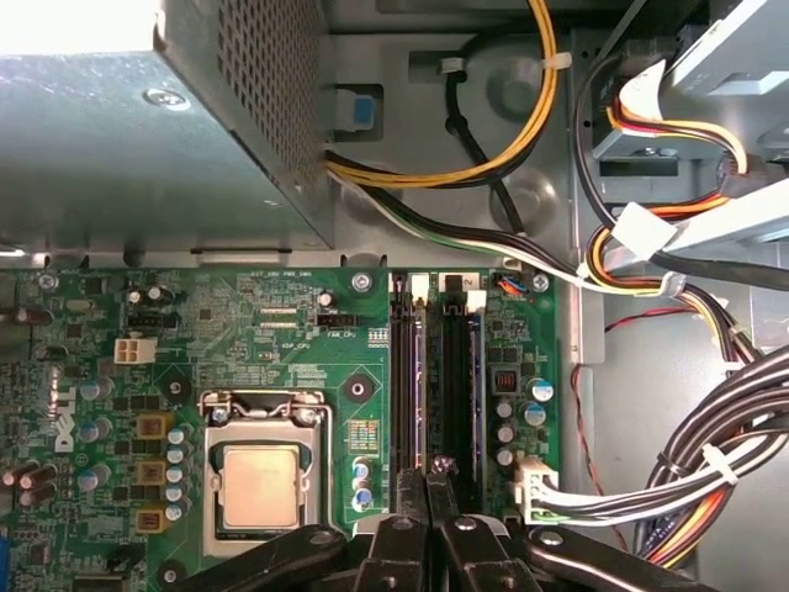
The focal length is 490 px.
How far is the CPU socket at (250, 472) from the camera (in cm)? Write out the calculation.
Real span ~ 4.9 cm
Endpoints: (204, 474), (330, 471)
Span in the image = sqrt((330 - 204)**2 + (474 - 471)**2) = 126 px
Distance = focal length * real span / span in the image = 490 * 4.9 / 126 = 19.1 cm
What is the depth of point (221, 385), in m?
0.199
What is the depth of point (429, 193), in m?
0.212
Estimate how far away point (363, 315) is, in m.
0.200
